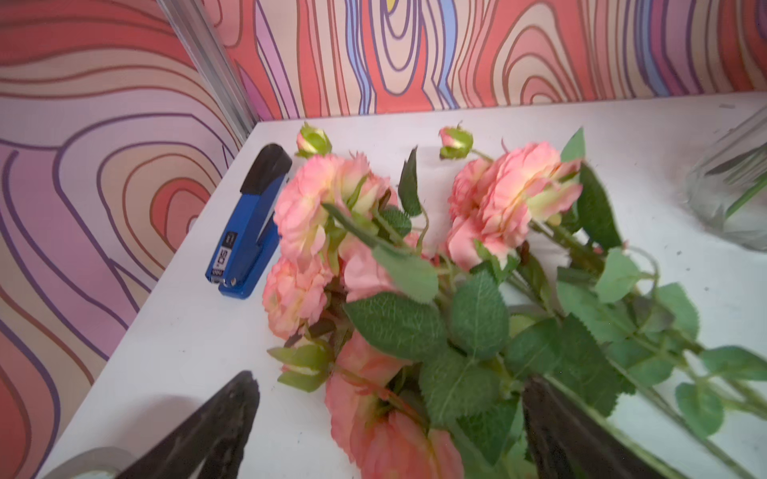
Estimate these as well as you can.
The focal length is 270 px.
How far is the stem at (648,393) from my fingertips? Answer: Distance is 19.9 cm.
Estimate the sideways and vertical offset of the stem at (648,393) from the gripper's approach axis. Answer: Move 17.5 cm to the right and 8.0 cm down.
